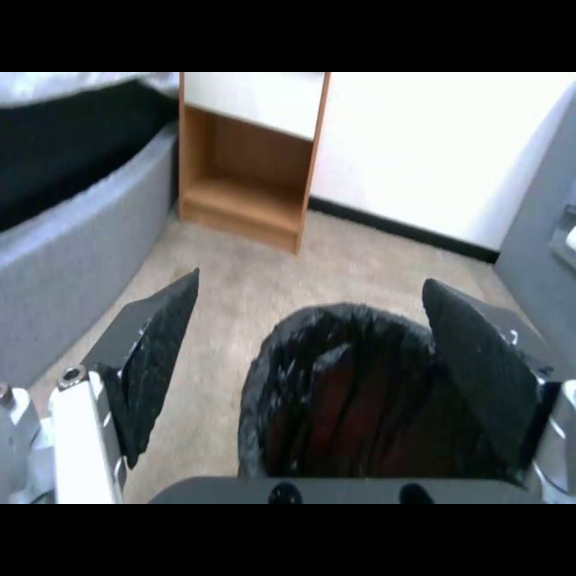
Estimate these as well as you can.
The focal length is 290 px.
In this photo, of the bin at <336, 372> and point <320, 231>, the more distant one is point <320, 231>.
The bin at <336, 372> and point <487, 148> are 1079 millimeters apart.
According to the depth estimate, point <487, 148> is 1061 millimeters from the camera.
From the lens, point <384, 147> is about 1098 millimeters away.
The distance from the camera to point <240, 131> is 1097 millimeters.
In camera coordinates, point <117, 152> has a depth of 642 millimeters.
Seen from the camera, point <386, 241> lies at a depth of 1163 millimeters.
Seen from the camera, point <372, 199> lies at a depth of 1182 millimeters.
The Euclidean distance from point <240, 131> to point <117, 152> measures 541 millimeters.
